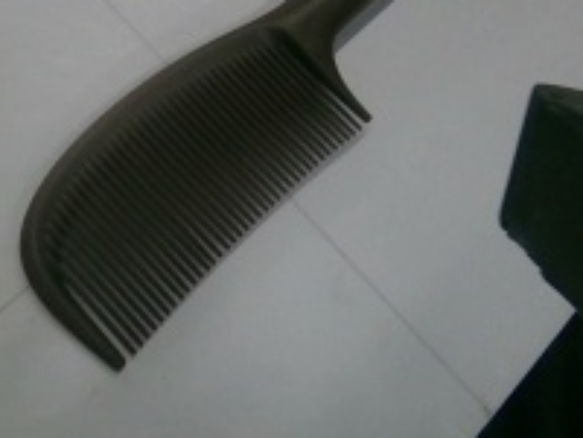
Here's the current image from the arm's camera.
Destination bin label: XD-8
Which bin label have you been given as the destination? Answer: The destination bin label is XD-8.
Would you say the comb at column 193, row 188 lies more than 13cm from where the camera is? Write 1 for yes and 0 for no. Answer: 1
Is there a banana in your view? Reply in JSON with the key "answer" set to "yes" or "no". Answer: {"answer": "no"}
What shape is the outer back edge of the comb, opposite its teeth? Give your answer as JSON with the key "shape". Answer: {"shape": "curved"}
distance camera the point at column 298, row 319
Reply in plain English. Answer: The depth is 18.0cm.
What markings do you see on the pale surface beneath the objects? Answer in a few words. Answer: Thin, straight dark lines
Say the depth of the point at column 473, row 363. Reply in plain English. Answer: Looks like 19.3cm.
